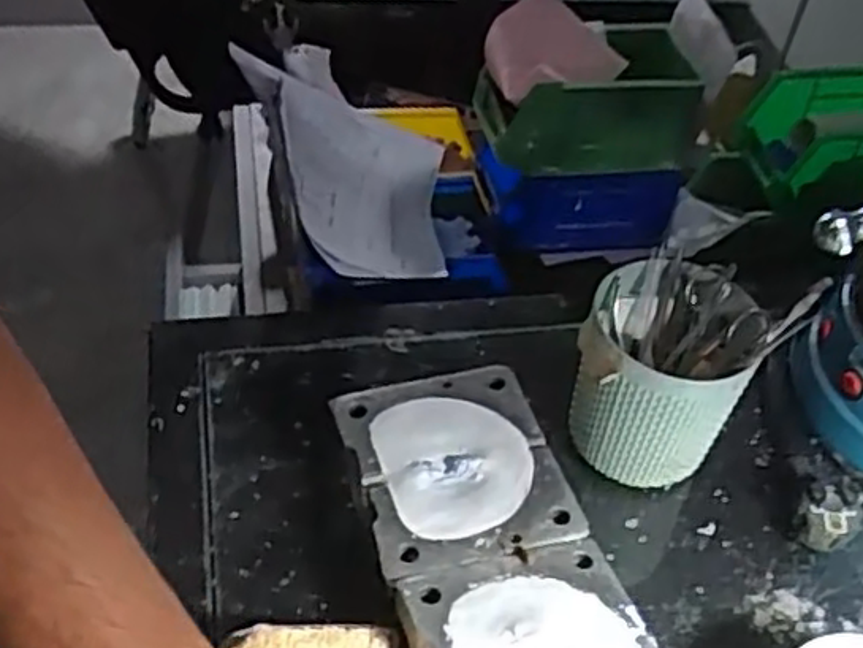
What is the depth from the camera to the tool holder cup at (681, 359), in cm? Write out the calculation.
Opposite edges: (705, 266), (616, 483)
Real size across the line of sight ≈ 14.1 cm
Size in pixels = sqrt((705 - 616)^2 + (483 - 266)^2) = 235 px
Focal length ≈ 970 px
Depth = focal length * real size / size in pixels = 970 * 14.1 / 235 = 58.2 cm
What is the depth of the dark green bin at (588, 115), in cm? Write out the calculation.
Opposite edges: (473, 106), (703, 93)
Real size across the line of sight ≈ 19.7 cm
Size in pixels = sqrt((703 - 473)^2 + (106 - 93)^2) = 230 px
Depth = focal length * real size / size in pixels = 970 * 19.7 / 230 = 83.1 cm
